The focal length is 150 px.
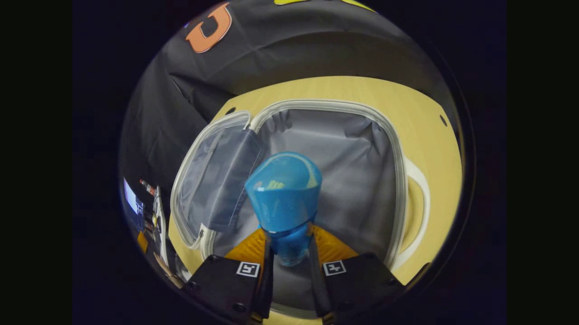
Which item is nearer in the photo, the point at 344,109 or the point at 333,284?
the point at 333,284

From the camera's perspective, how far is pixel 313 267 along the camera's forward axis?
76 millimetres

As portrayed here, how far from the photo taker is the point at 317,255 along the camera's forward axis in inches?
3.46

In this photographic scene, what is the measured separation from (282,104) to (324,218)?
0.236 m

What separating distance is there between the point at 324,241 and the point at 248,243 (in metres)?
0.060

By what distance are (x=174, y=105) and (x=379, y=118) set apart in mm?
714

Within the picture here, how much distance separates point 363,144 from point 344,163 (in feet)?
0.170

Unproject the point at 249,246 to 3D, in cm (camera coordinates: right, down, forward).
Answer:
(-2.8, 6.1, 10.0)

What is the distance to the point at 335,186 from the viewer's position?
0.222 metres

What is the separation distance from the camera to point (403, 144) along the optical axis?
0.700 feet

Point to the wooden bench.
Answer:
(434, 136)

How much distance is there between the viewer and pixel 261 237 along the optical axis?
114 millimetres

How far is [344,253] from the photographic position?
0.086 meters

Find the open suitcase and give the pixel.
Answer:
(393, 149)

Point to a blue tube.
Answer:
(284,198)

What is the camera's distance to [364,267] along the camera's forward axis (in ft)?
0.206

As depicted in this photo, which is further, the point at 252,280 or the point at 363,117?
the point at 363,117

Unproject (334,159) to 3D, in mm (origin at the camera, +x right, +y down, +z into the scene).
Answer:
(81, -33, 239)

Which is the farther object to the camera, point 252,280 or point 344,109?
point 344,109

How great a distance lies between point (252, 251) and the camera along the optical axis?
0.094 m
